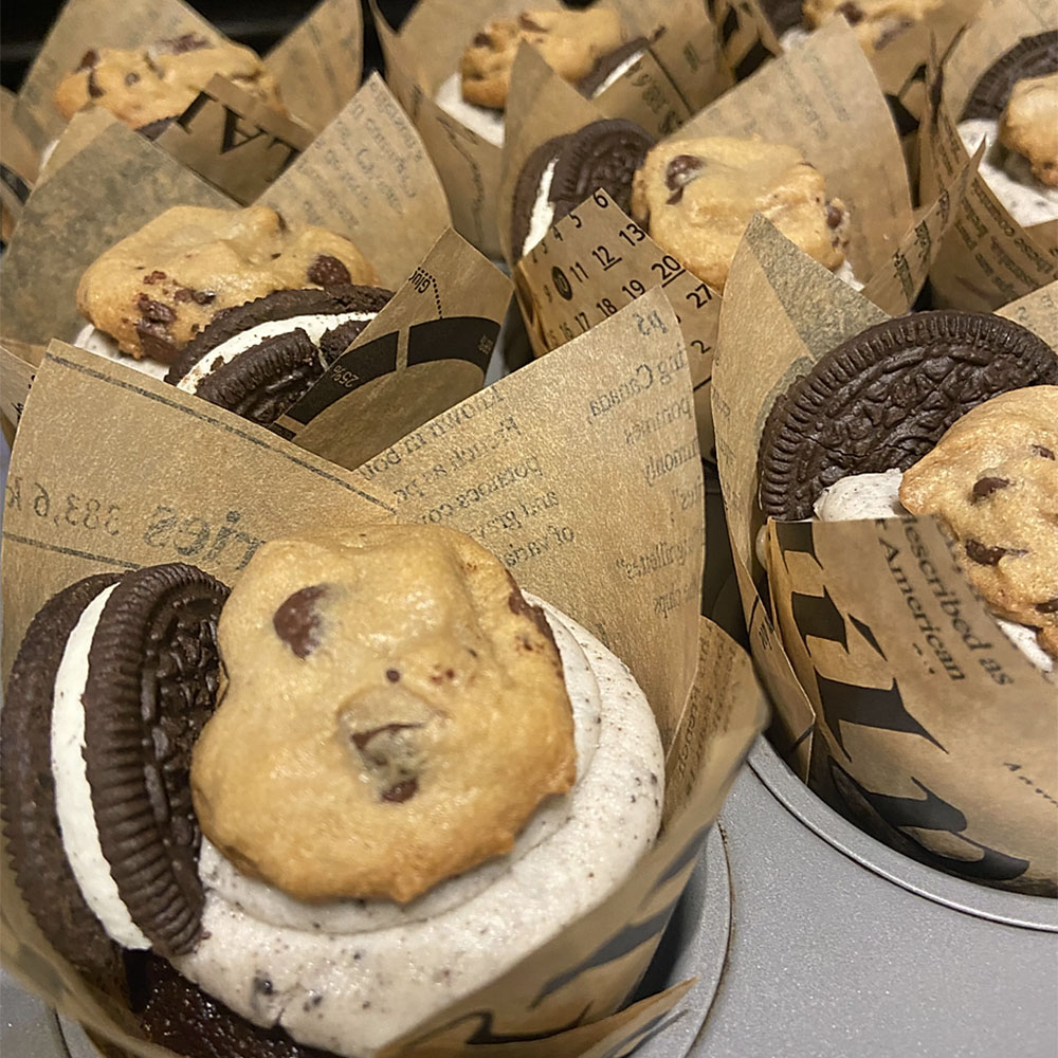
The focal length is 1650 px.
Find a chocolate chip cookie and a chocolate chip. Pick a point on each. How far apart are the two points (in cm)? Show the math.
Chocolate chip cookie: pixel (379, 715), depth ≈ 19.1 cm
Chocolate chip: pixel (299, 620), depth ≈ 19.7 cm
Offset across the image ≈ 1.5 cm
Depth offset = 19.7 − 19.1 = 0.6 cm
Total distance = √(offset across the image² + depth offset²) = √(1.5² + 0.6²) = 1.6 cm
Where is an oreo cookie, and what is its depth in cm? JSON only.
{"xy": [273, 347], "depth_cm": 25.4}
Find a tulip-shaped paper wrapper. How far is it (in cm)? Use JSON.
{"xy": [807, 123], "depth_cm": 32.4}
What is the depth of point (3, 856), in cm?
19.3
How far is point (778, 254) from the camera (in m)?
0.257
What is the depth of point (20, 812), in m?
0.192
